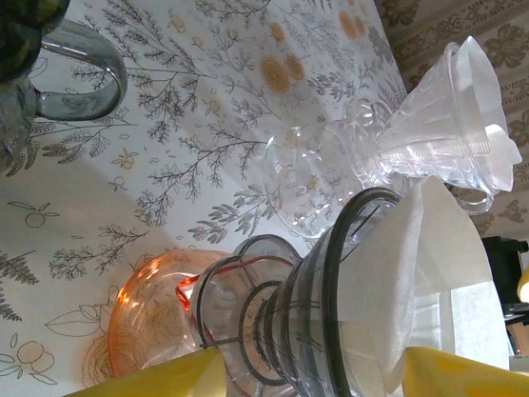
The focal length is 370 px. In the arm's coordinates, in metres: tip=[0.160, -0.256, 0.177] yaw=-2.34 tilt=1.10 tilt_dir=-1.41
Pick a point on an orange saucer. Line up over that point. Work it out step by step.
Orange saucer: pixel (144, 319)
Spot straight below the gripper: (78, 364)
Offset right in the image: about 0.032 m
Offset up in the image: about 0.026 m
Image right, in the arm's axes = (cos(yaw), sin(yaw)) = (cos(-2.34), sin(-2.34)) = (-0.696, -0.718)
Image up, in the arm's axes = (-sin(yaw), cos(yaw)) = (0.718, -0.696)
Move = offset right * image right + offset up * image up = 0.032 * (-0.696, -0.718) + 0.026 * (0.718, -0.696) = (-0.004, -0.041) m
Target = tip + move = (0.160, -0.256) + (-0.004, -0.041) = (0.156, -0.297) m
Length of the move = sqrt((-0.004)^2 + (-0.041)^2) = 0.041 m
Lined up to begin with (within 0.02 m)? 0.041 >= 0.02, so no
